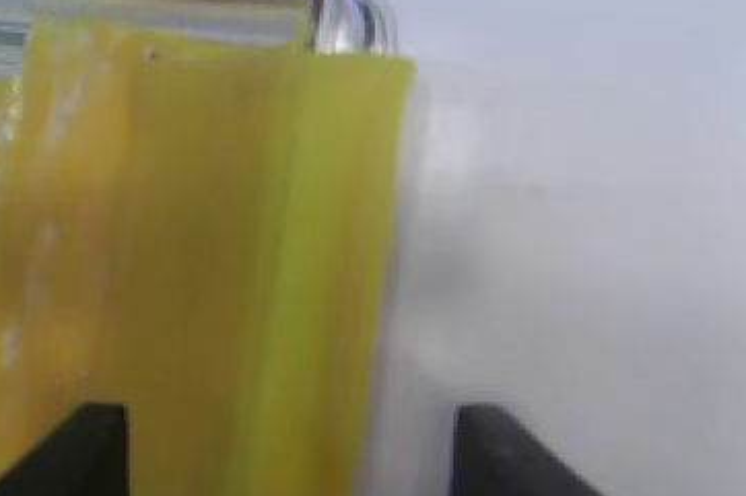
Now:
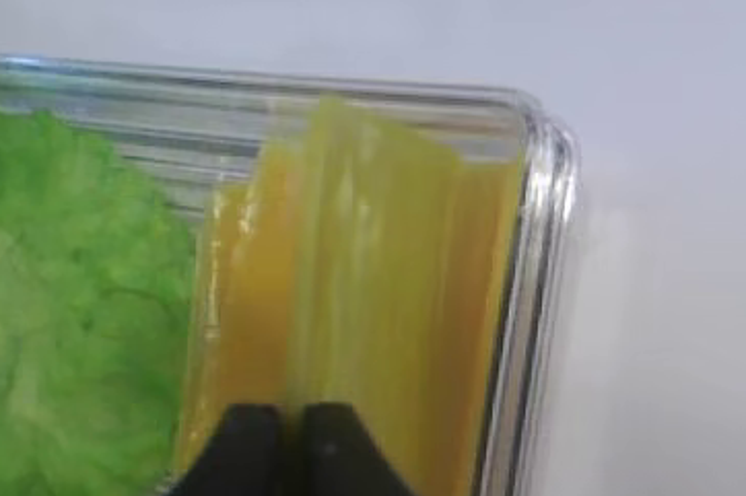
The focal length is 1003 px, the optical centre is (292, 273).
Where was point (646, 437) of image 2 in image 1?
[493, 372]
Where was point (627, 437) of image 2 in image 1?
[472, 373]
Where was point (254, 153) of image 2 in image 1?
[21, 40]
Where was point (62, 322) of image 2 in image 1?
out of view
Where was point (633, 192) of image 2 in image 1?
[478, 82]
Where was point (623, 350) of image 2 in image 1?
[467, 272]
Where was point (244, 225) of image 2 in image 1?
[8, 130]
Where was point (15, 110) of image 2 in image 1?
out of view
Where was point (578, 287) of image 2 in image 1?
[416, 197]
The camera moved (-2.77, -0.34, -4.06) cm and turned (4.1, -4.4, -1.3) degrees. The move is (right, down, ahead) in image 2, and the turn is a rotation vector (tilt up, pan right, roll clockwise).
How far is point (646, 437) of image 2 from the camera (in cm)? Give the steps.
In image 1: (493, 372)
Lens distortion: small
Corrected for the turn = (493, 372) rotated by (-4.1, 4.4, 1.3) degrees = (574, 453)
Shift in x = 574 - 646 = -72 px
Pixels from centre = 574 - 292 = 282 px
Depth = (focal length · move right - pixels from centre · move ahead) / shift = (1003 · (-2.77) - 282 · (-4.06)) / (-72) = (-2778.31 - (-1144.92)) / (-72) = -1633.39 / (-72) = 22.7 cm
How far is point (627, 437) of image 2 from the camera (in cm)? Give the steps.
In image 1: (472, 373)
Lens distortion: small
Corrected for the turn = (472, 373) rotated by (-4.1, 4.4, 1.3) degrees = (552, 454)
Shift in x = 552 - 627 = -75 px
Pixels from centre = 552 - 292 = 260 px
Depth = (focal length · move right - pixels from centre · move ahead) / shift = (1003 · (-2.77) - 260 · (-4.06)) / (-75) = (-2778.31 - (-1055.6)) / (-75) = -1722.71 / (-75) = 23.0 cm
